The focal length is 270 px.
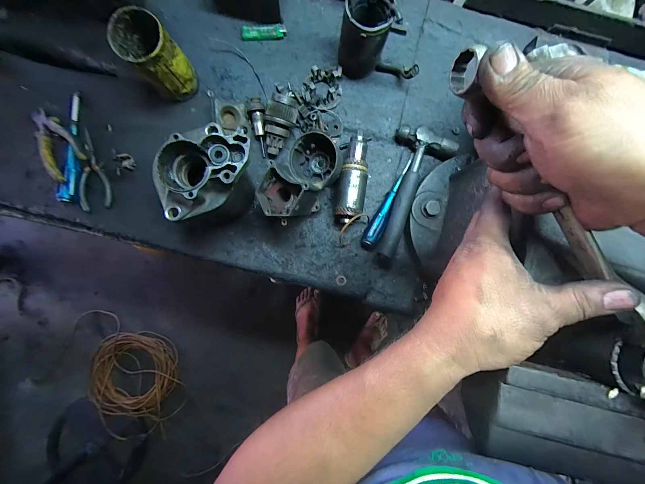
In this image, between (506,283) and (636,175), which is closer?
(636,175)

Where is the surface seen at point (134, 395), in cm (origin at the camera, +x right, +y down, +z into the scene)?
(-78.7, 64.2, 113.5)

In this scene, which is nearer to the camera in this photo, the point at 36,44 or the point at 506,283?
the point at 506,283

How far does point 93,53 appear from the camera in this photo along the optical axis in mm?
483

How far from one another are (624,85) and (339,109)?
410 millimetres

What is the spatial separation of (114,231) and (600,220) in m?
0.627

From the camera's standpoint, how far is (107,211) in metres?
0.477

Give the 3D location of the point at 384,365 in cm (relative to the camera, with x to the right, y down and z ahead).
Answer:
(4.9, 9.8, 21.5)

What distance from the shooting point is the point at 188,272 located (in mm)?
1366

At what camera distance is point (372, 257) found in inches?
19.10

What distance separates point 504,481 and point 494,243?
193 millimetres

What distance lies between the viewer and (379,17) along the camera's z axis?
16.51 inches

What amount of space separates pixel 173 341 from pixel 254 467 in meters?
1.185

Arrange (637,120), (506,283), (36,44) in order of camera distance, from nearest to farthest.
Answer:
(637,120), (506,283), (36,44)

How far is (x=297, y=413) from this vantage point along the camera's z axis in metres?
0.240

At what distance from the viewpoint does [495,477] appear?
0.222 meters

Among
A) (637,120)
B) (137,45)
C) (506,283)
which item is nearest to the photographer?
(637,120)

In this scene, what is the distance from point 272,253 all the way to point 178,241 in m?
0.171

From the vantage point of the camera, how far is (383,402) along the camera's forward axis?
0.677 feet

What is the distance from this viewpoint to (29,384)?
1.096 m

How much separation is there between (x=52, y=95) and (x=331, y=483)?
2.317 feet

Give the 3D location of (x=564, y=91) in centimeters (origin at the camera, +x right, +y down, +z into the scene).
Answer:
(13.0, -8.1, 14.6)
